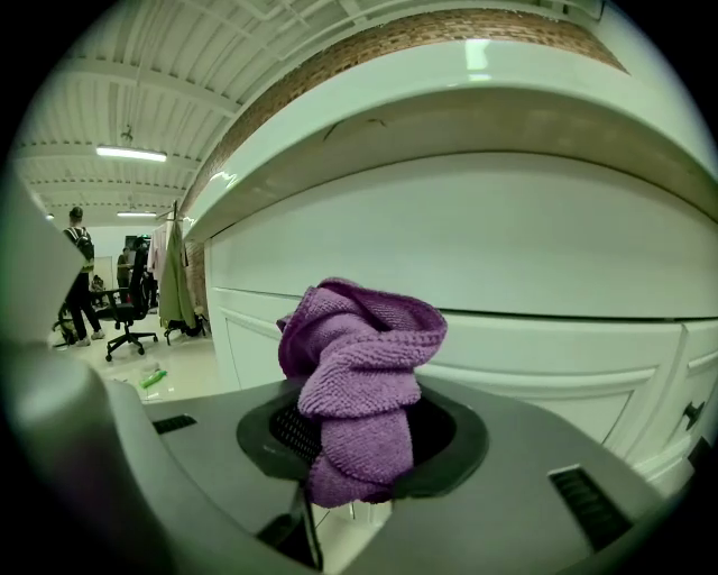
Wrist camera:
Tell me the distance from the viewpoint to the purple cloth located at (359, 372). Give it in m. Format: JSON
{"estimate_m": 0.06}
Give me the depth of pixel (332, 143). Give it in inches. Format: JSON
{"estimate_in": 3}
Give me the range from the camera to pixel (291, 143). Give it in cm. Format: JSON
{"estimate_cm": 7}
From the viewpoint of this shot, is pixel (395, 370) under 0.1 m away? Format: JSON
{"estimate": true}
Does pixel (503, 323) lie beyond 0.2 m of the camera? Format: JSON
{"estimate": false}
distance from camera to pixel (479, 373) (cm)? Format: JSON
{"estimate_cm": 8}
